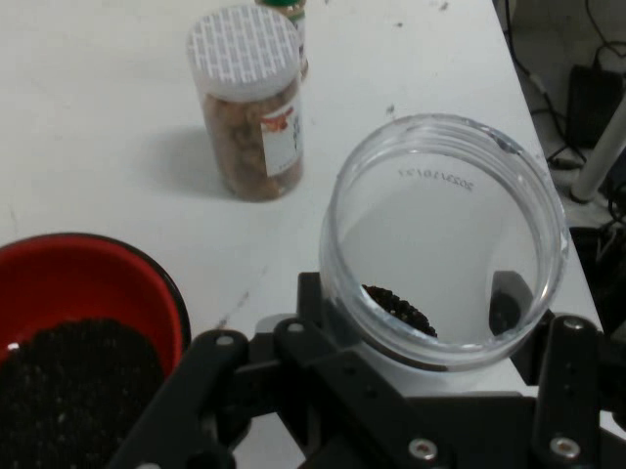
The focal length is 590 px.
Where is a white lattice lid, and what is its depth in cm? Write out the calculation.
Location: (242, 48)
Edges: (189, 60), (297, 46)
Size in the image = sqrt((297 - 189)^2 + (60 - 46)^2) = 109 px
True size ≈ 6.1 cm
Distance from the camera = focal length * true size / size in the image = 590 * 6.1 / 109 = 33.0 cm
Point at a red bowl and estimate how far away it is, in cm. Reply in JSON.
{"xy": [62, 277], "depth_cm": 35.2}
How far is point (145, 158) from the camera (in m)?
0.448
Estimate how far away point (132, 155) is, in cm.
45.0
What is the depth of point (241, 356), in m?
0.136
